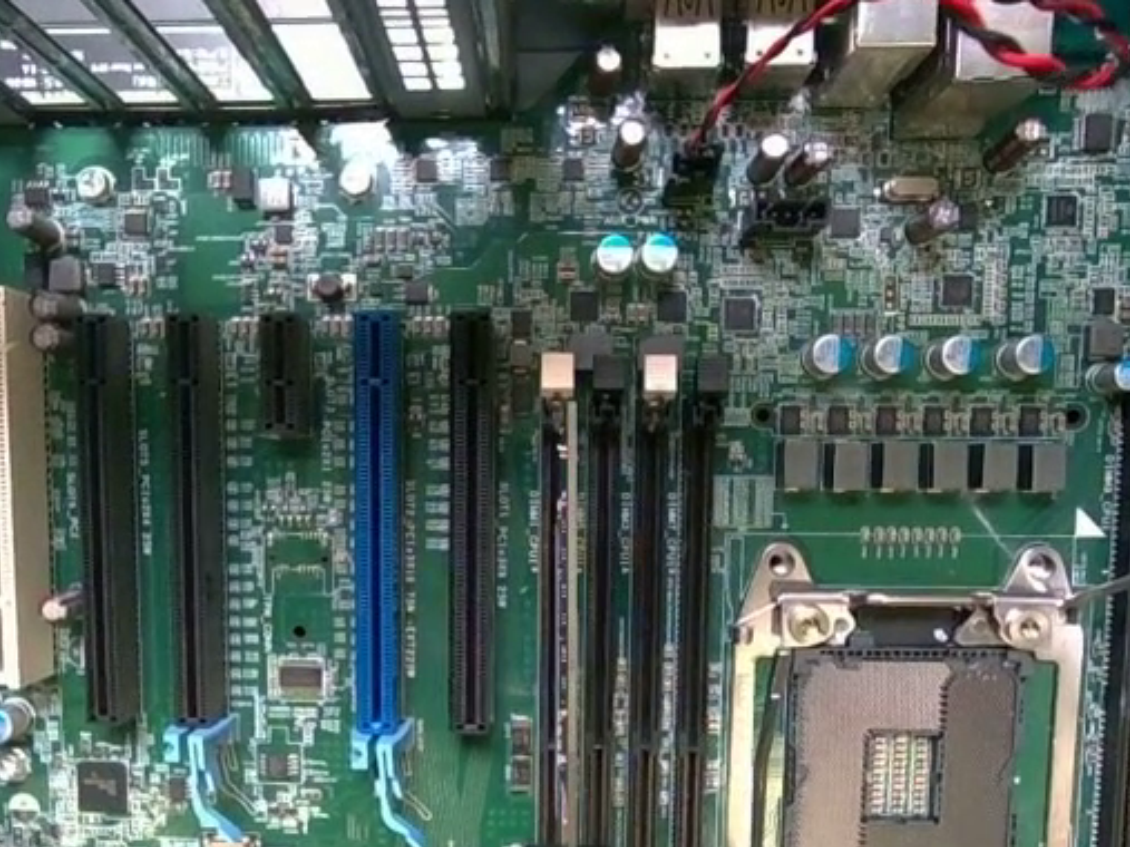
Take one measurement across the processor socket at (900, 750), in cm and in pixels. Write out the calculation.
Real size: about 7.7 cm
Opposite edges: (730, 742), (1077, 759)
Apparent size = sqrt((1077 - 730)^2 + (759 - 742)^2) = 347 px
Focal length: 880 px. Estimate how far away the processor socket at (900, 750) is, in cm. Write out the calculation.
Distance from the camera = focal length * real size / apparent size = 880 * 7.7 / 347 = 19.5 cm
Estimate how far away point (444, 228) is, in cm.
19.1
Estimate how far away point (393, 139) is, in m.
0.19
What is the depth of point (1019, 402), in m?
0.19
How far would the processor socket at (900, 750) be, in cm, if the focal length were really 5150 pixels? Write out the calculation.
Distance from the camera = focal length * real size / apparent size = 5150 * 7.7 / 347 = 114.3 cm
